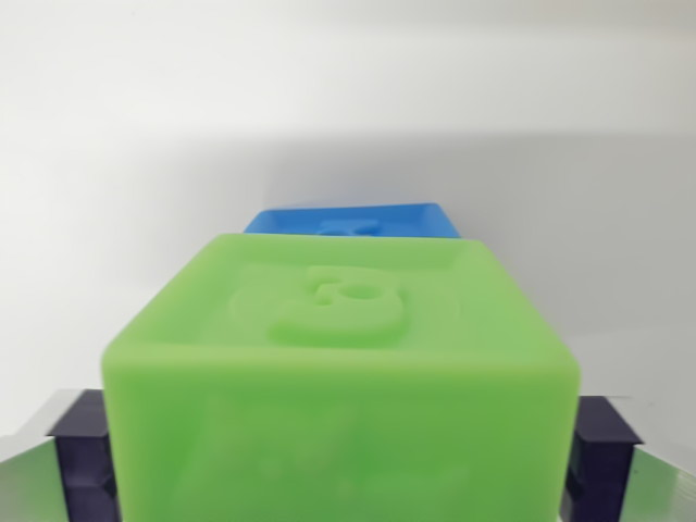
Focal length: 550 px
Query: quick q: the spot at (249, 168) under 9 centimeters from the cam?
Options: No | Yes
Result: No
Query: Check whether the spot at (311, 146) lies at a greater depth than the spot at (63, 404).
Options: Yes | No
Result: Yes
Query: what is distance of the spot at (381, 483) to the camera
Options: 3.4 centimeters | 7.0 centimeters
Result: 7.0 centimeters
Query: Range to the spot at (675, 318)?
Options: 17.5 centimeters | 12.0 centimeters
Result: 17.5 centimeters
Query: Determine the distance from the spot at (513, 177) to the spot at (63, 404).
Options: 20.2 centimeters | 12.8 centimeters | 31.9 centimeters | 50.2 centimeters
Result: 12.8 centimeters
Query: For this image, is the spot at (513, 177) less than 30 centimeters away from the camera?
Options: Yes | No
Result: Yes
